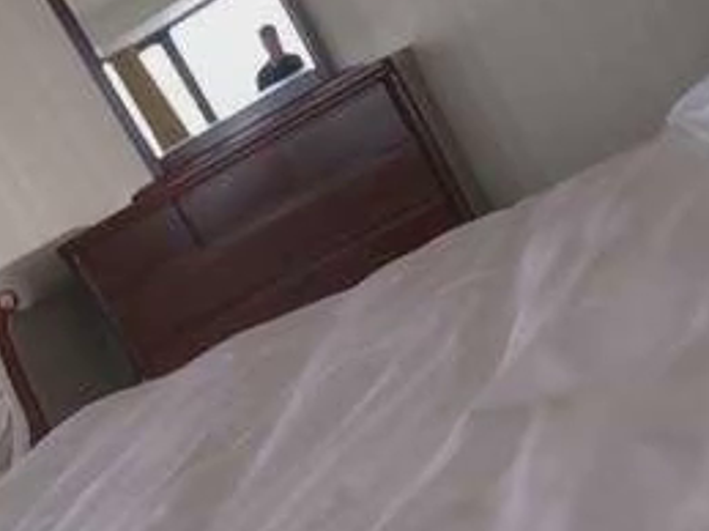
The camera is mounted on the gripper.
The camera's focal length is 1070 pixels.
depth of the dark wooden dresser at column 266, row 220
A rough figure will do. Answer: 3.18 m
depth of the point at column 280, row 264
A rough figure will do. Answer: 3.20 m
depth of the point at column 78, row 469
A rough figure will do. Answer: 1.37 m
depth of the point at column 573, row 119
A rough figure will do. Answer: 3.44 m
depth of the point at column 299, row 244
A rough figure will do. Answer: 3.18 m
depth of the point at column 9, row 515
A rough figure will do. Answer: 1.33 m
